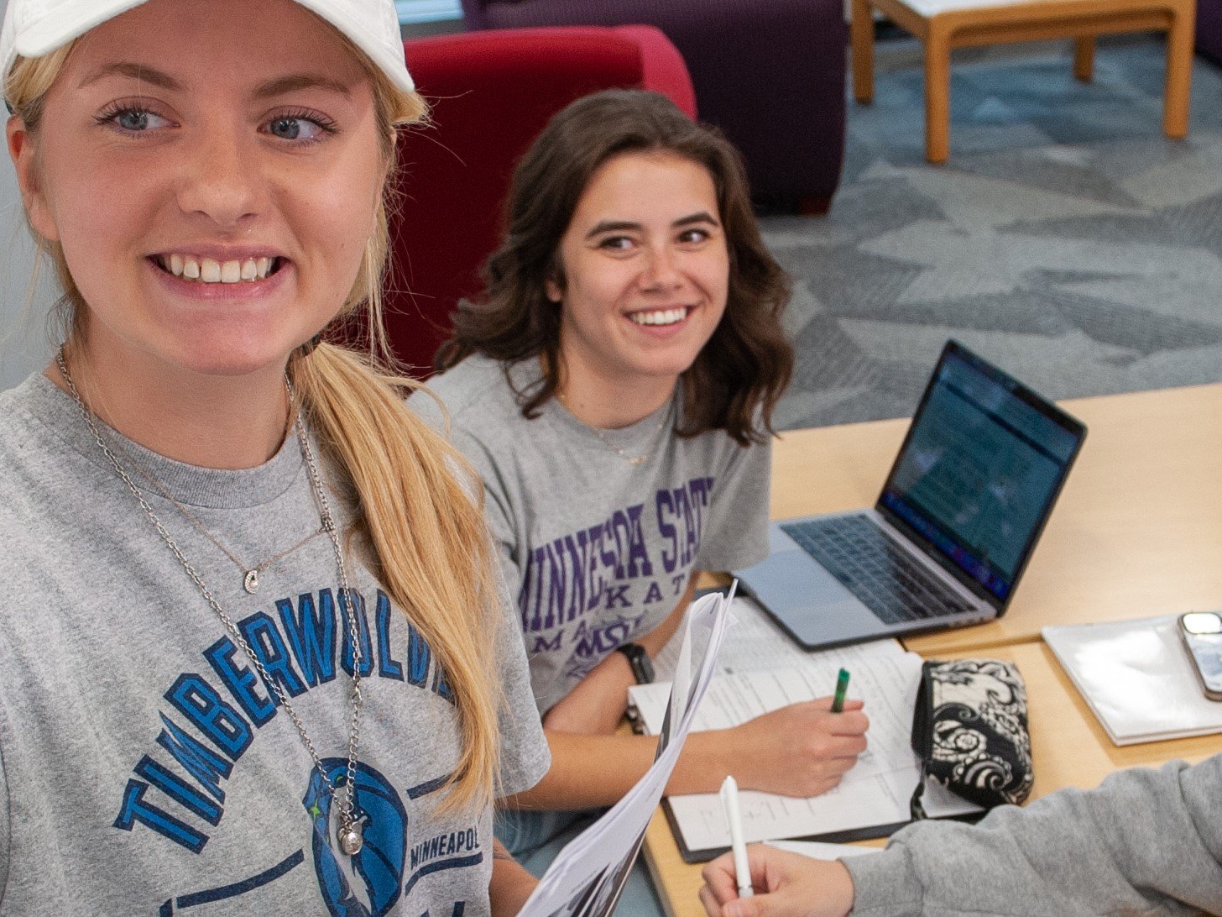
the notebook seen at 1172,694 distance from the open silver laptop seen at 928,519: 0.27 meters
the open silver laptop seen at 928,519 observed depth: 1.74 meters
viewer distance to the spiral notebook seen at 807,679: 1.57 meters
